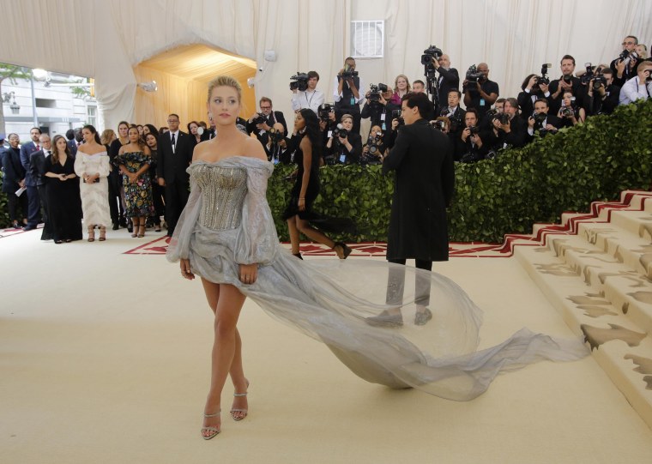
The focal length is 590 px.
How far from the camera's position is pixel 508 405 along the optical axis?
3.20 m

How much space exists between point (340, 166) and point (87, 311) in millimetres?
3739

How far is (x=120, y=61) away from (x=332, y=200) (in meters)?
7.20

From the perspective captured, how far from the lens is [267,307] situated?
9.39 feet

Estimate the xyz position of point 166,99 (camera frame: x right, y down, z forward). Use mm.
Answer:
(-3989, -3333, 14781)

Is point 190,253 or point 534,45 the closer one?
point 190,253

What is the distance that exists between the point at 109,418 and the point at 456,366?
190 centimetres

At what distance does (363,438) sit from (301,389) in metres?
0.67

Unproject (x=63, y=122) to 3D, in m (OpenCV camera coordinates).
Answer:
(-11.76, -4.93, 26.45)

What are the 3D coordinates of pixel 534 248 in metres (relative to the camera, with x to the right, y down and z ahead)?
(2.37, 0.19, 6.72)

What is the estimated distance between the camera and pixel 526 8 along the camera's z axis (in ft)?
37.0

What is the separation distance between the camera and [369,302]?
128 inches

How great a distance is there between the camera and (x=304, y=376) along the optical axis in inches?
144

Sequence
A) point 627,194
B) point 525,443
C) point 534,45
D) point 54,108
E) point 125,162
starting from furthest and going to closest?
1. point 54,108
2. point 534,45
3. point 125,162
4. point 627,194
5. point 525,443

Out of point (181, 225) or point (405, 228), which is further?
point (405, 228)

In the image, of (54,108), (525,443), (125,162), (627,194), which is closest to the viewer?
(525,443)

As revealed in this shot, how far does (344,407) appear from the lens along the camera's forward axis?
3.23 m

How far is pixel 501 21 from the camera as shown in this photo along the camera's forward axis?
37.3 feet

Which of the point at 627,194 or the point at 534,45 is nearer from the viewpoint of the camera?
the point at 627,194

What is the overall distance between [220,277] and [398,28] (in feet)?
32.7

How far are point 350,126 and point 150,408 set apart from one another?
19.1 feet

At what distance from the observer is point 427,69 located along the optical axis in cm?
857

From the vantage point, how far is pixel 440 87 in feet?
28.9
